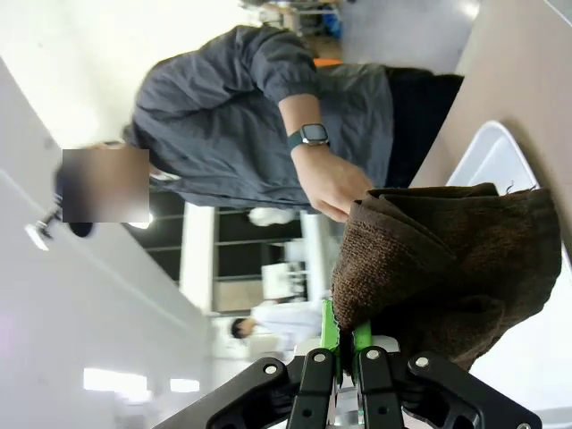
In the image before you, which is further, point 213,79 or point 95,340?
point 95,340

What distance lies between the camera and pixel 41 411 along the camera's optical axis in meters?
1.35

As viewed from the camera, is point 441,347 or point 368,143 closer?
point 441,347

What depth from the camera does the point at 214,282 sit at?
621.9 centimetres

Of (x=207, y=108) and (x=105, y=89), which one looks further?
(x=105, y=89)

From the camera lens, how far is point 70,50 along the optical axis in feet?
9.28

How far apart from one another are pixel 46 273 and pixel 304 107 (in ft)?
6.76

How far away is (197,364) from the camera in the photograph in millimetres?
4933

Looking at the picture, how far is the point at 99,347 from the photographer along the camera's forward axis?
88.42 inches

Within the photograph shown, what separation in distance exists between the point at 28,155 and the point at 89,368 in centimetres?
161.6

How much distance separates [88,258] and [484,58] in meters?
2.71

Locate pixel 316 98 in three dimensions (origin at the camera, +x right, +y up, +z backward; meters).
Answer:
(0.060, 0.215, -0.527)

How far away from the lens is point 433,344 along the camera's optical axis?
0.12m

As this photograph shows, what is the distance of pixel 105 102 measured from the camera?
11.913ft

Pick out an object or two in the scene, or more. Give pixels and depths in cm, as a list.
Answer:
- brown cloth (447,269): 12.3 cm

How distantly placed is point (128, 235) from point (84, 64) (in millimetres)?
2170

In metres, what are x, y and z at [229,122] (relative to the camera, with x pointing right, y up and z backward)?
(-0.108, 0.209, -0.643)

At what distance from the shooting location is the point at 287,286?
5287 millimetres
